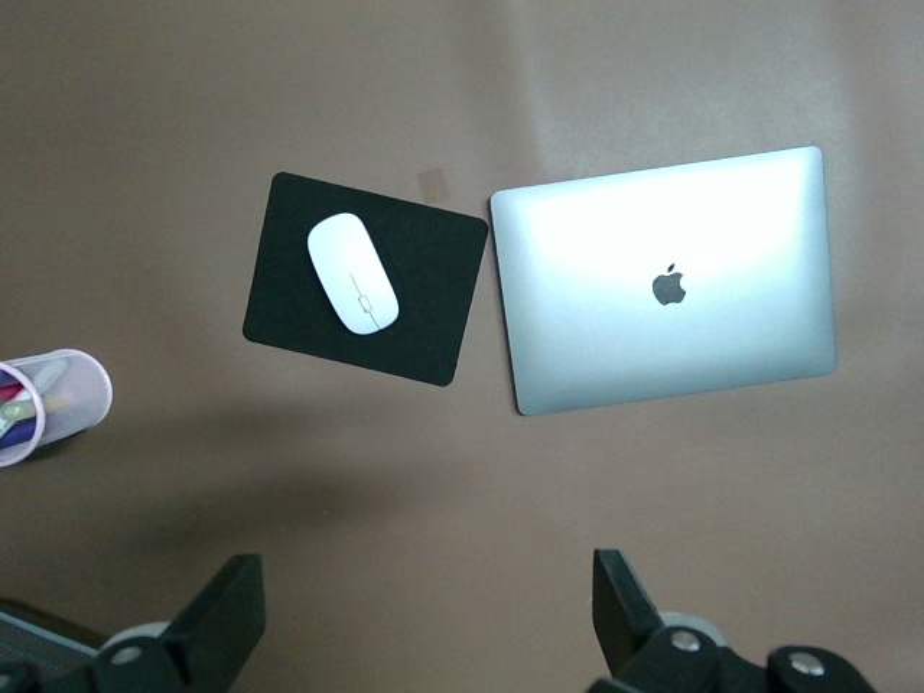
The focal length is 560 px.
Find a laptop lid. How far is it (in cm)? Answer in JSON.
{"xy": [674, 280], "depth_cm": 51.5}
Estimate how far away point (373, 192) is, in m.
0.517
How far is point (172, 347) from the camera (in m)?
0.539
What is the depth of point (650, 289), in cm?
51.6
